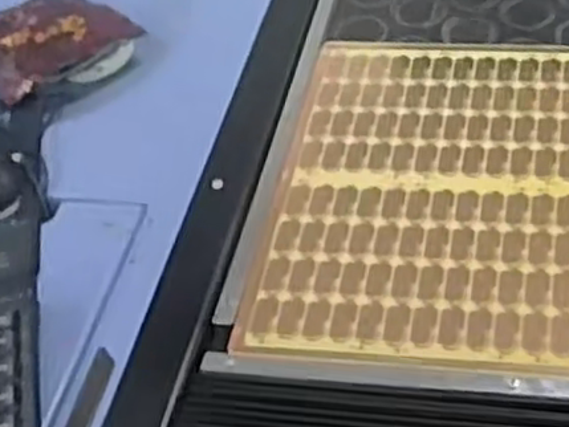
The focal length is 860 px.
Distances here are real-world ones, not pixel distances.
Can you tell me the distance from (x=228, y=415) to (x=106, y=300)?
0.120m

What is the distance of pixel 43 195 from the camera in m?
0.642

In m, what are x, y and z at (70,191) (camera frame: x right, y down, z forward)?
(-0.147, -0.014, 0.642)

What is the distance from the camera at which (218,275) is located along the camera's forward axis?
0.565m

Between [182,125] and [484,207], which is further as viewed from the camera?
[182,125]

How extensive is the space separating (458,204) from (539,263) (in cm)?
7.2

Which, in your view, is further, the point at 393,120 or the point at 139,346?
the point at 393,120

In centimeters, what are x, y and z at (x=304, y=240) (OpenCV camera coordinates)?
(1.4, 1.8, 57.0)

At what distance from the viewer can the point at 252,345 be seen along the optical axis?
1.720ft

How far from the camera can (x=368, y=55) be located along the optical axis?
0.681 m

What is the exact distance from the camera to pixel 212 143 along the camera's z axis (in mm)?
650

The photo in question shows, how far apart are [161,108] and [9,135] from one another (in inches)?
4.37

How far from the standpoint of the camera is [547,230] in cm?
53.5

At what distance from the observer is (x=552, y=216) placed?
0.541 metres

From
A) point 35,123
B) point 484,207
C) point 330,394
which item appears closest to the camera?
point 330,394

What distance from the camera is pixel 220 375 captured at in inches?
20.26

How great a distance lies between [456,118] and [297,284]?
6.92 inches

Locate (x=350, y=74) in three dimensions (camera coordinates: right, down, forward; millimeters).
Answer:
(52, -106, 670)

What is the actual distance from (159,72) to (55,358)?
0.269 m

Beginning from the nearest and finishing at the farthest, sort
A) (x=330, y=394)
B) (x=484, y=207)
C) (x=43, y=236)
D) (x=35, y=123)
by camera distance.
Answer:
(x=330, y=394) < (x=484, y=207) < (x=43, y=236) < (x=35, y=123)

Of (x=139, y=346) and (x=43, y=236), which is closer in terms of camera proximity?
(x=139, y=346)

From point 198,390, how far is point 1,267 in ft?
0.584

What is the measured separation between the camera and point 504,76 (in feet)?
2.086
